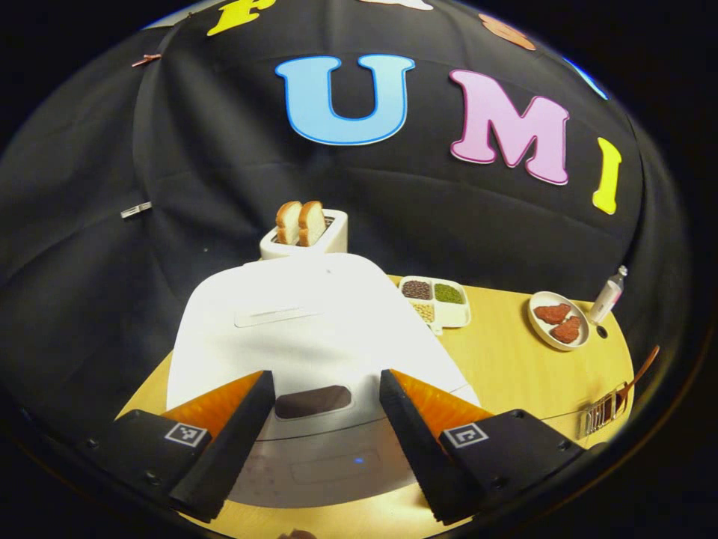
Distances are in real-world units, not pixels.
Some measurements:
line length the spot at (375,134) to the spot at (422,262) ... 15.6 inches
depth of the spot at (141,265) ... 21.7 inches
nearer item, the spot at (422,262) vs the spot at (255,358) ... The spot at (255,358)
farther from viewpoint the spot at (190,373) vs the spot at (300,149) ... The spot at (300,149)
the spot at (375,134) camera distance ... 18.6 inches
